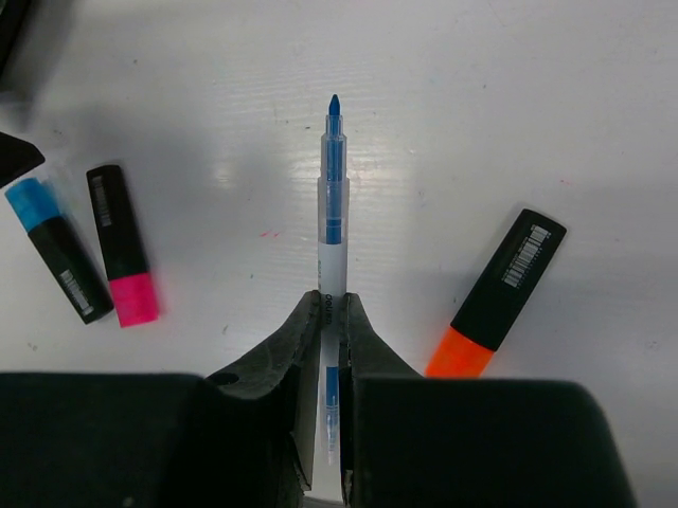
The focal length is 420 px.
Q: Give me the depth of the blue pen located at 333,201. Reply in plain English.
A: That's 13.1 cm.
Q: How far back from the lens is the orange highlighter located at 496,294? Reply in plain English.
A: Maybe 21.3 cm.
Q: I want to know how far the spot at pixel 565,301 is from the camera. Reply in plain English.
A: 21.8 cm or so.
